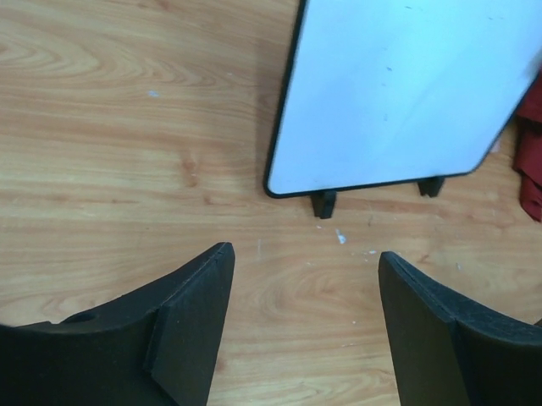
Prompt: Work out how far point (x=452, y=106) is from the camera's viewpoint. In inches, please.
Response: 14in.

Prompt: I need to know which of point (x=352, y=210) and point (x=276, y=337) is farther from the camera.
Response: Point (x=352, y=210).

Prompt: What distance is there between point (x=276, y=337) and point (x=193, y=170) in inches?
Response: 7in.

